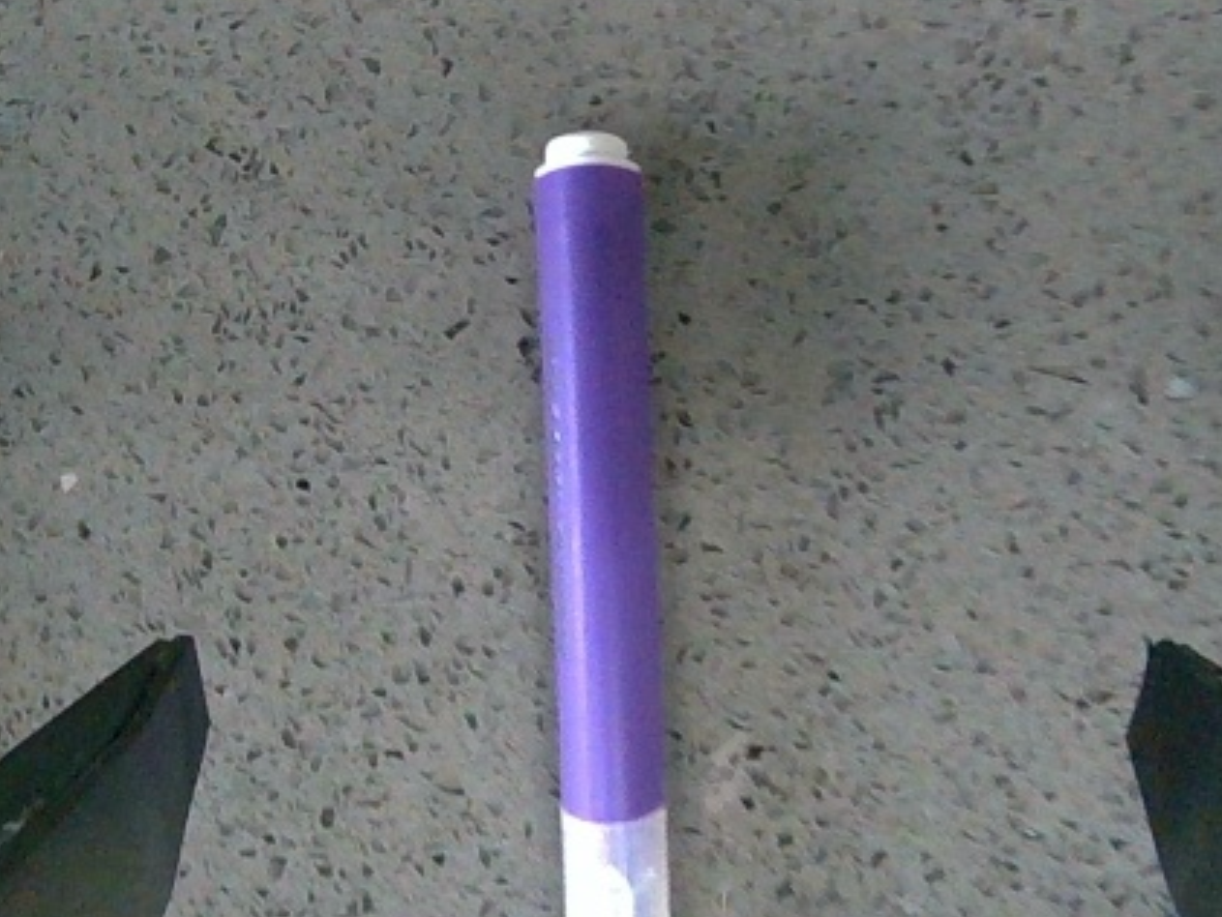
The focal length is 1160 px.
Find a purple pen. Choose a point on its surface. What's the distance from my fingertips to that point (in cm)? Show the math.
Where the fingertips would meet: pixel (650, 687), depth ≈ 10.2 cm
Purple pen: pixel (590, 195), depth ≈ 16.0 cm
Ahead = object depth − fingertip depth = 16.0 − 10.2 = 5.8 cm
Right of the fingertips ≈ -0.3 cm
Down from the fingertips ≈ -5.6 cm
Total distance = √(ahead² + right² + down²) = √(5.8² + (-0.3)² + (-5.6)²) = 8.1 cm
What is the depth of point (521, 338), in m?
0.173
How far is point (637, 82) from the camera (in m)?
0.172
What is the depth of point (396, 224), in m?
0.175
